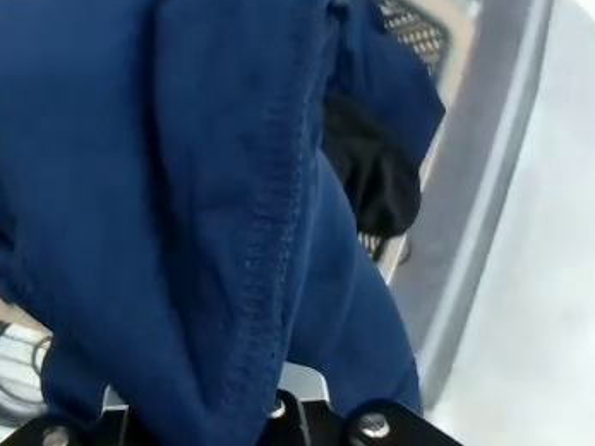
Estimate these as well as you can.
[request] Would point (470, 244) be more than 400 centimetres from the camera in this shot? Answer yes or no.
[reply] no
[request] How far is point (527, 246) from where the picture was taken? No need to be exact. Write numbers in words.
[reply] one hundred eighty-nine centimetres
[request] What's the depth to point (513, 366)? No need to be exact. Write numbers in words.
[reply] one hundred seventy-six centimetres
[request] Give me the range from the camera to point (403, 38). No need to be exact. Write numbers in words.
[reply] seventy-two centimetres
